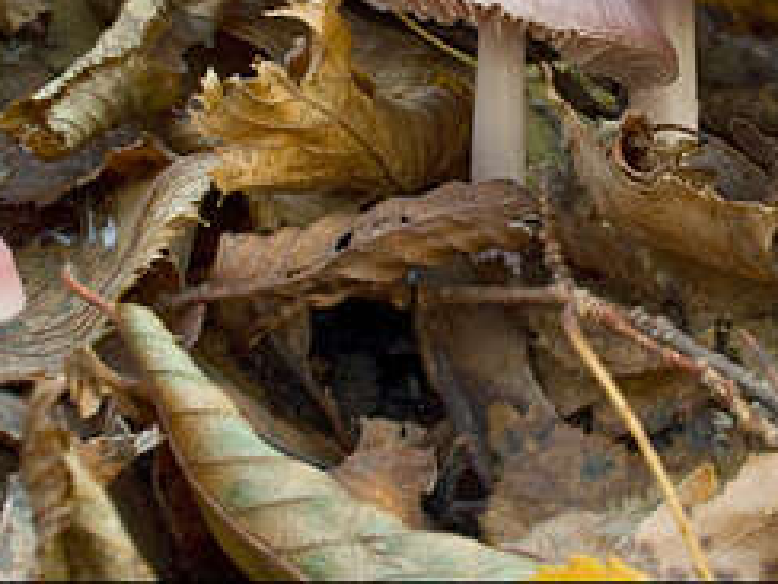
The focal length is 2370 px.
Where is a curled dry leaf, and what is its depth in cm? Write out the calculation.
Pixel: (374, 244)
Endpoints: (208, 285), (530, 209)
Size in pixels = √((530 - 208)² + (285 - 209)²) = 331 px
Actual size ≈ 2.9 cm
Depth = focal length · actual size / size in pixels = 2370 · 2.9 / 331 = 20.8 cm
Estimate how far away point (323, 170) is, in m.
0.215
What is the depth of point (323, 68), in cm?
21.1
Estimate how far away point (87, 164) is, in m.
0.217
